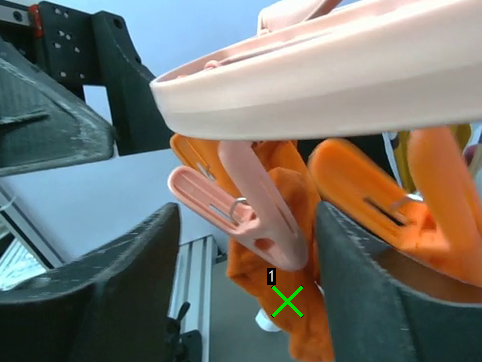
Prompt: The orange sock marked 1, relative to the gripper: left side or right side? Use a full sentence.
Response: Aligning the TCP with the orange sock marked 1 requires a shift to the right.

